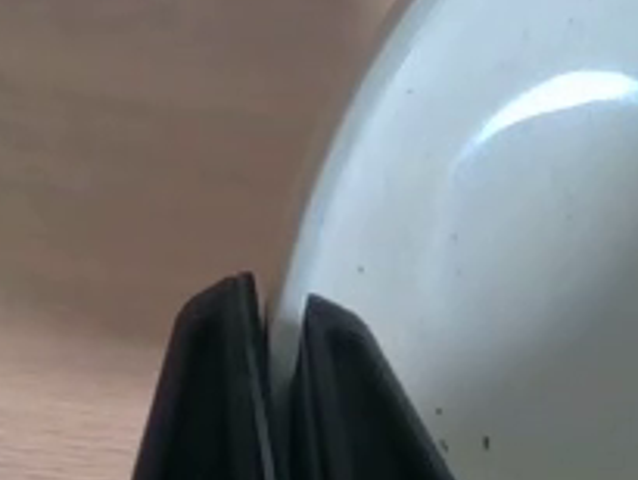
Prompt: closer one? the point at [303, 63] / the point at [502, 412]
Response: The point at [502, 412]

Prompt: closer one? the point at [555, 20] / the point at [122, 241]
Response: The point at [555, 20]

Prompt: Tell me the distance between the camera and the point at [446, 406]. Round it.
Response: Roughly 16 centimeters

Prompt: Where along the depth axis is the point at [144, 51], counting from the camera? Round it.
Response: Roughly 18 centimeters

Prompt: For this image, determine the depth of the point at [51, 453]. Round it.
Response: Roughly 17 centimeters

